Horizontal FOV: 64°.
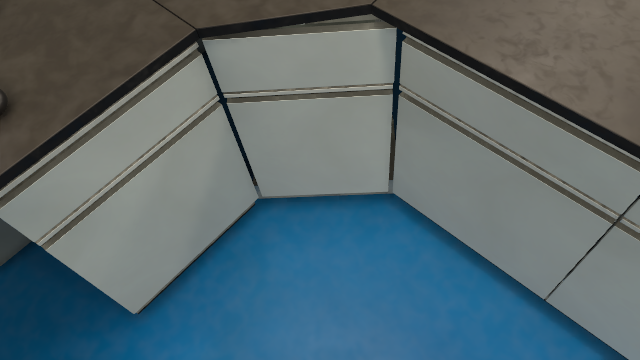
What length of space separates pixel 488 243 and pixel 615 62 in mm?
625

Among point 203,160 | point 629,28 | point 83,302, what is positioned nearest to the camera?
point 629,28

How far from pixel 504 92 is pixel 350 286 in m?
0.78

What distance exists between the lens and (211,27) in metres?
0.96

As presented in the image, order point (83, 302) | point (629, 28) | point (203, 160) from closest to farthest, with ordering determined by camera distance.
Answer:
1. point (629, 28)
2. point (203, 160)
3. point (83, 302)

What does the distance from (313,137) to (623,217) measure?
0.71 meters

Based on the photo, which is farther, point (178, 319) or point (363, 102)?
point (178, 319)

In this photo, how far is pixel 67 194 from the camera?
1.00m

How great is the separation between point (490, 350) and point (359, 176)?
0.59m

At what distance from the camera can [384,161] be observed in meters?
1.40

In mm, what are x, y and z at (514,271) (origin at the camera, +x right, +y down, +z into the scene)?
(514, 242, 1347)

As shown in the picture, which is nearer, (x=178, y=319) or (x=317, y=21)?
(x=317, y=21)

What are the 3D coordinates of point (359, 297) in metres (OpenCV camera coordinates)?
(0.115, 0.343, 1.486)

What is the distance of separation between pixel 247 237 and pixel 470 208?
0.70m

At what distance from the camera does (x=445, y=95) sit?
1.04 meters

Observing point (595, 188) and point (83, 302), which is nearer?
point (595, 188)

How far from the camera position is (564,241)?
109.8 centimetres

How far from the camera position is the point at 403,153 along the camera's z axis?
1332mm

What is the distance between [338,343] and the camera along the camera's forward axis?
1.42 meters

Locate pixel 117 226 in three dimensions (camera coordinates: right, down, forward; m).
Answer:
(-0.461, 0.106, 1.159)

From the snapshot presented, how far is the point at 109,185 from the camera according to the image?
3.493 feet

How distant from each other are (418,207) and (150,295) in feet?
2.64

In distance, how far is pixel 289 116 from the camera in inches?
48.61
